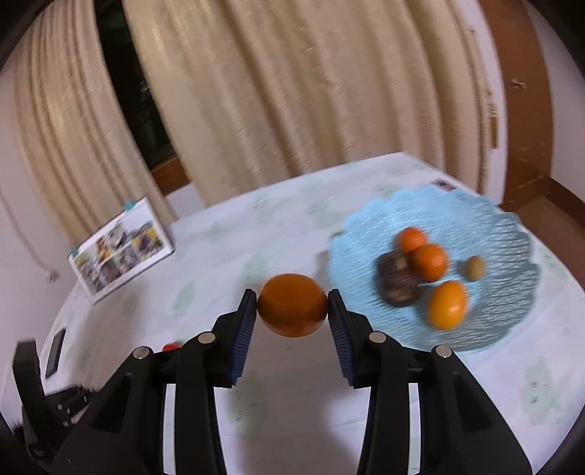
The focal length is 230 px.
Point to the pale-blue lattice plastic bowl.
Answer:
(486, 329)

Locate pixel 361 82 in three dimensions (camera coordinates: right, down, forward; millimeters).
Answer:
(238, -529, 593)

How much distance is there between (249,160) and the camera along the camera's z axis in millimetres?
615

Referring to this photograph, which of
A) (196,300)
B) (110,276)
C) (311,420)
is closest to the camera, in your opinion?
(311,420)

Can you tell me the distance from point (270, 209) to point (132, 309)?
1.111 feet

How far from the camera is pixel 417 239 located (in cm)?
20.9

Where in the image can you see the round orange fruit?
[293, 310]

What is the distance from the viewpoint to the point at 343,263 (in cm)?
20.7

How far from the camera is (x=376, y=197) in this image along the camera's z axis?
0.365 metres

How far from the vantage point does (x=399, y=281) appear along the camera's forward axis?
7.10 inches

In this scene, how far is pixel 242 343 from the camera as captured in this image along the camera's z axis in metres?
0.085

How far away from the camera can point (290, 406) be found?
0.150 meters

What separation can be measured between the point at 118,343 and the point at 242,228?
0.319 metres

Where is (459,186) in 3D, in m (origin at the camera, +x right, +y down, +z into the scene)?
(0.301, -0.094, 0.308)

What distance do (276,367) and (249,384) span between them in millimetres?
32

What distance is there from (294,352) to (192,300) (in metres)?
0.186

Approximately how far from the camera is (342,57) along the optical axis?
54.2cm

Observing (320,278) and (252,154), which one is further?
(252,154)

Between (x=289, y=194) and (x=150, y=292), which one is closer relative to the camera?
(x=150, y=292)
